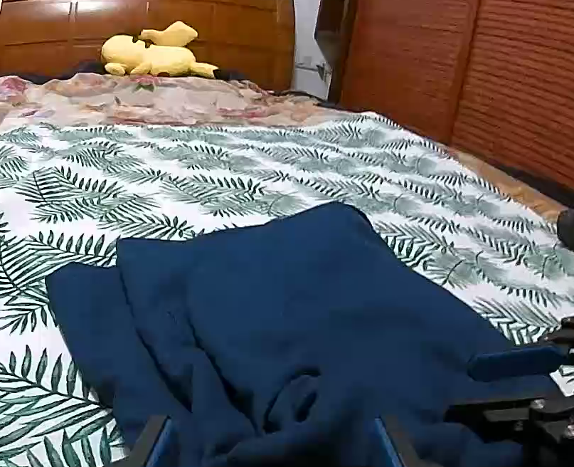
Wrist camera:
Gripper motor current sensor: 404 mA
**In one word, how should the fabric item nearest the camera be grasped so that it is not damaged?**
Gently

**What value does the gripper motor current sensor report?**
404 mA

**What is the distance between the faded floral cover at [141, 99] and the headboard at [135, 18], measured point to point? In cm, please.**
57.3

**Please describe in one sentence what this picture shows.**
A piece of dark blue fabric lies on a bed with a leaf-patterned cover, with a yellow plush toy near a wooden headboard in the background.

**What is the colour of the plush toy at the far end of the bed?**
Yellow

